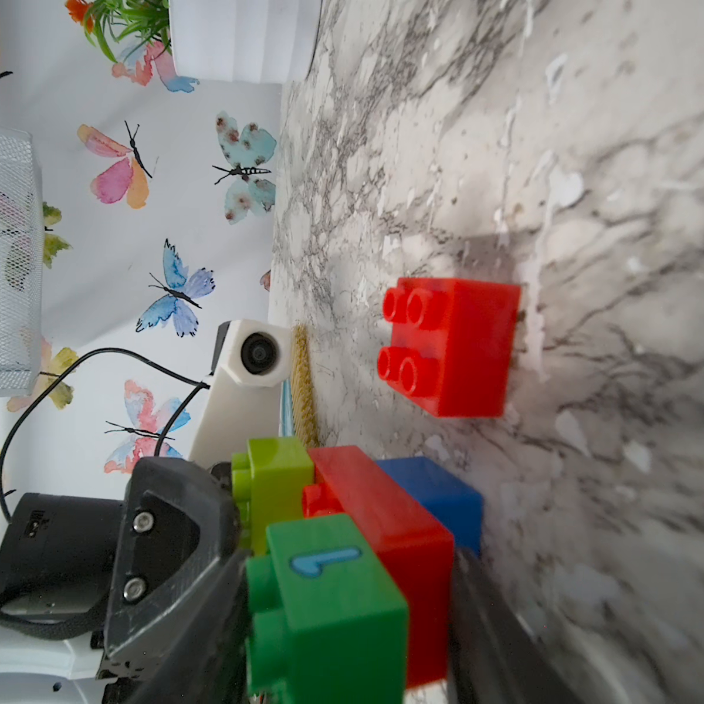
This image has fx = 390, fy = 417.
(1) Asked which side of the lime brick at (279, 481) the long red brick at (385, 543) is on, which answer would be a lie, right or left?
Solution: left
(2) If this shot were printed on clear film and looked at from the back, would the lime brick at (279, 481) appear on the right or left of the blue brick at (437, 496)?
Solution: right
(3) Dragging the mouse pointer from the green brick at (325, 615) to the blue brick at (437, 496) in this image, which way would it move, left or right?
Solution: right
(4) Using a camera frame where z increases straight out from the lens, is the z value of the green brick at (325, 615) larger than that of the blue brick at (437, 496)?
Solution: no
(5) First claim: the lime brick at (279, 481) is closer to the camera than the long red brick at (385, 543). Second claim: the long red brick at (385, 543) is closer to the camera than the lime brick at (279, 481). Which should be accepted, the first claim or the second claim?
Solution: the second claim
